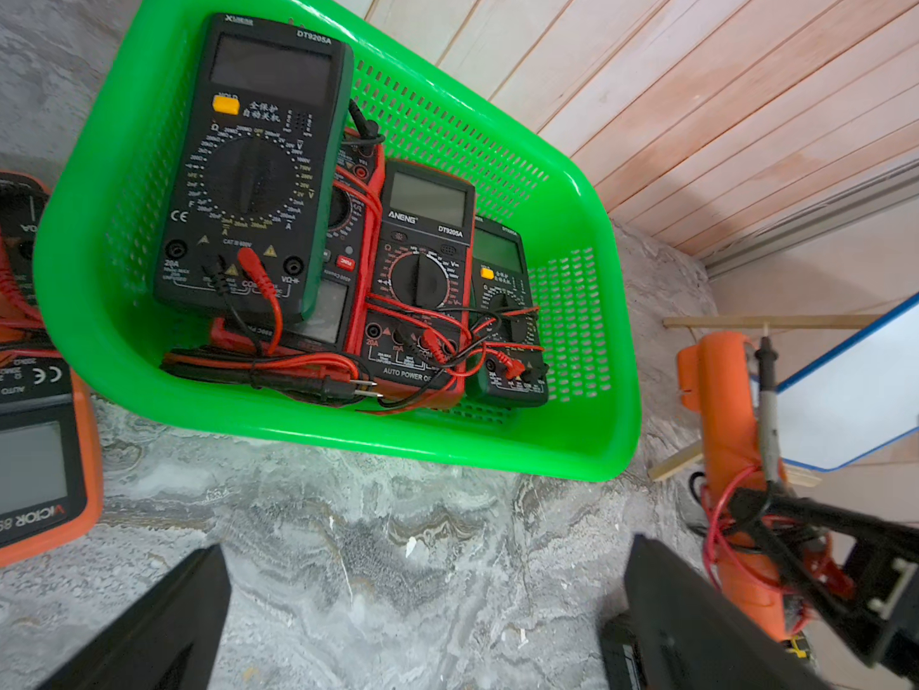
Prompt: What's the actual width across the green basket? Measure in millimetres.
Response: 368mm

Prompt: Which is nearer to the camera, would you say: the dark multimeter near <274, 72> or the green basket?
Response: the green basket

